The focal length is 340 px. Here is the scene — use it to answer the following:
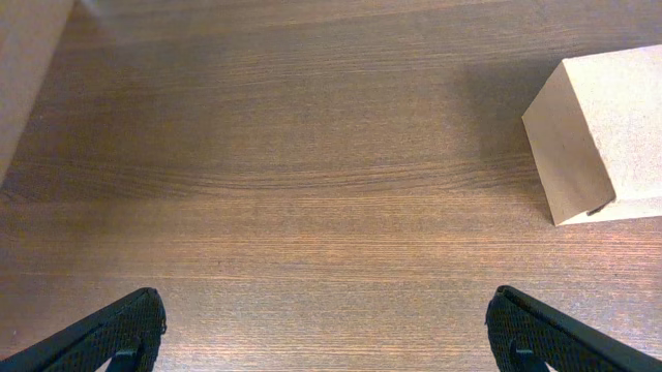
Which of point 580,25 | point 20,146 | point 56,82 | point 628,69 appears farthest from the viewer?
point 56,82

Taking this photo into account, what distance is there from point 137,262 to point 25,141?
30.0cm

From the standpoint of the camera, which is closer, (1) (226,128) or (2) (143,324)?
(2) (143,324)

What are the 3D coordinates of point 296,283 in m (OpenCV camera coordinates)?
(-0.039, 0.105, 0.366)

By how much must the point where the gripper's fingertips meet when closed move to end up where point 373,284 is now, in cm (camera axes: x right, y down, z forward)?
(4.5, 6.9, 25.7)

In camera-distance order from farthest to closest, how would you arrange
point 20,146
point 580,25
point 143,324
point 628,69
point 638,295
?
point 20,146 > point 580,25 > point 638,295 > point 628,69 > point 143,324

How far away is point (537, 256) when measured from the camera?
0.34 m

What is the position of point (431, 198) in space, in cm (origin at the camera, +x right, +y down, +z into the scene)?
(11.2, 1.3, 37.6)

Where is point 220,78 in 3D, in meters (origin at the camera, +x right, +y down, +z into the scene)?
(-0.163, -0.160, 0.490)

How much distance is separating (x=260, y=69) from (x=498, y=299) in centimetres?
46.6

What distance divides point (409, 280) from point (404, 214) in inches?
2.82

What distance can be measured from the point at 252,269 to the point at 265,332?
0.07 metres

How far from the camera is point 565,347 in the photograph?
0.07 m

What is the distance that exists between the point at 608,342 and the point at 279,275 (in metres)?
0.34

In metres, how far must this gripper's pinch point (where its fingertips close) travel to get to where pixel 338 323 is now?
0.27

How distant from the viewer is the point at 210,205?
41.7cm

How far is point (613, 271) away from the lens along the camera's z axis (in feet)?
1.05

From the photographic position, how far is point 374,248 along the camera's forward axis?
1.201 ft

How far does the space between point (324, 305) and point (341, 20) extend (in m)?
0.40

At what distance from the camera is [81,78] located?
539mm

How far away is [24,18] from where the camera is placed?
533 millimetres

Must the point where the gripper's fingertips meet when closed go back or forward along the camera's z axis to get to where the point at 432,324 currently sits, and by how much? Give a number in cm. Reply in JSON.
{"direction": "forward", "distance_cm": 23.5}

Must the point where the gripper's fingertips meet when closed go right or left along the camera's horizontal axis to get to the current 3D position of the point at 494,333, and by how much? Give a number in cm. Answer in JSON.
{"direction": "right", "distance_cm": 4.6}

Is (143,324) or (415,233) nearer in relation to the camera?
(143,324)

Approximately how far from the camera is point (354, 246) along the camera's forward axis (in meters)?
0.37

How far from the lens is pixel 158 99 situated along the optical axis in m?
0.49

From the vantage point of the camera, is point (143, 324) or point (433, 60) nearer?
point (143, 324)
